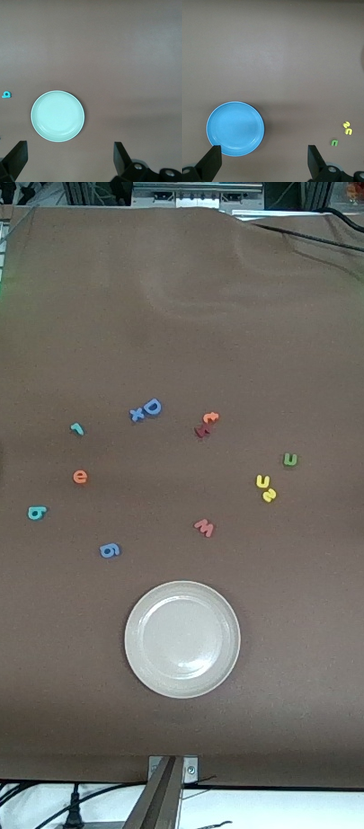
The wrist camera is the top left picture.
Question: left or right of the gripper, the green plate at pixel column 57, row 116?
[1] right [2] left
Answer: 2

Question: What forward advance puts the fingertips level with the green plate at pixel column 57, row 116?
[1] 1834 millimetres [2] 184 millimetres [3] 396 millimetres [4] 853 millimetres
Answer: 3

